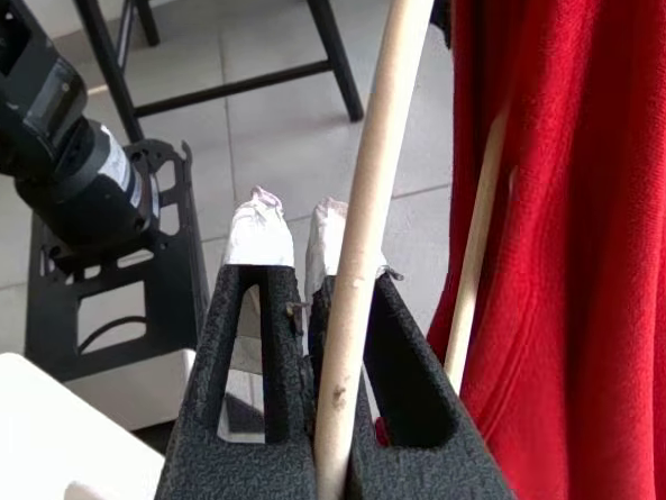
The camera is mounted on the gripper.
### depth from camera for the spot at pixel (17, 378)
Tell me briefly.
Approximately 275 millimetres.

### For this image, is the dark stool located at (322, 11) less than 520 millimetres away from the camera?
no

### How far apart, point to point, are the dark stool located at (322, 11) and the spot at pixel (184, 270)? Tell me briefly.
~731 millimetres

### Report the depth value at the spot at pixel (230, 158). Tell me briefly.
It's roughly 1354 millimetres from the lens.

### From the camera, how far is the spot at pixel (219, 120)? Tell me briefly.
Roughly 1426 millimetres.

